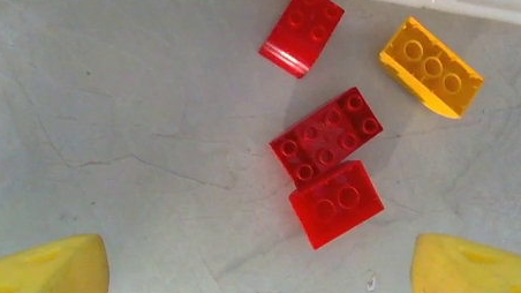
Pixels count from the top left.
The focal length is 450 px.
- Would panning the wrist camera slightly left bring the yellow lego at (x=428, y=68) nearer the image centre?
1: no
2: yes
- 1
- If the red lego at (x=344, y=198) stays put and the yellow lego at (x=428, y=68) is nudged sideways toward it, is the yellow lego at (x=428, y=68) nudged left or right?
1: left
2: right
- 1
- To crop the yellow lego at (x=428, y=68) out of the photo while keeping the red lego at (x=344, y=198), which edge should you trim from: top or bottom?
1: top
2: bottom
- 1
